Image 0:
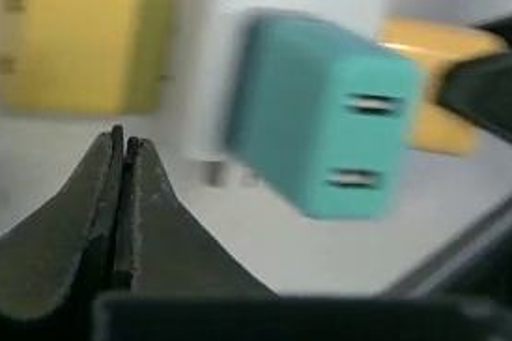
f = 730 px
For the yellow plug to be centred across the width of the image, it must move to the left.
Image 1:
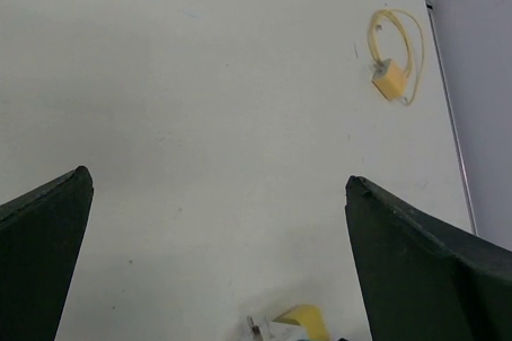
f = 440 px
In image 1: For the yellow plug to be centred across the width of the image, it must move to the left.
